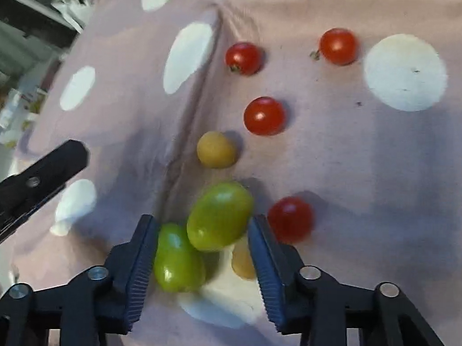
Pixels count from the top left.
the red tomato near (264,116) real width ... 1 in.
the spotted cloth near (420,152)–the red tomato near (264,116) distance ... 4 in.
